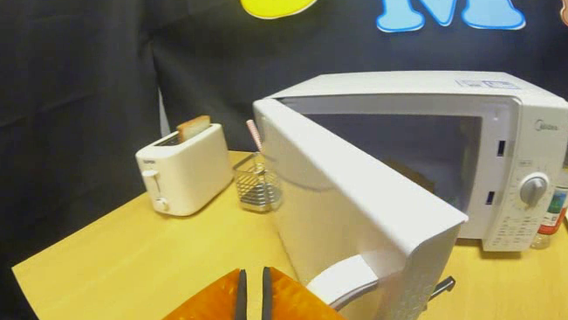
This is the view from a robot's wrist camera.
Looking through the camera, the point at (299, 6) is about 64 centimetres away.
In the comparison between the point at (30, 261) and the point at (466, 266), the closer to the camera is the point at (466, 266).
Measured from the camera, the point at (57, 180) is 69 centimetres away.
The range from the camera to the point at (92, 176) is 80 centimetres.
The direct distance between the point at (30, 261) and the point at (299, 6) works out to 94 centimetres.
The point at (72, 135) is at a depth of 73 centimetres.
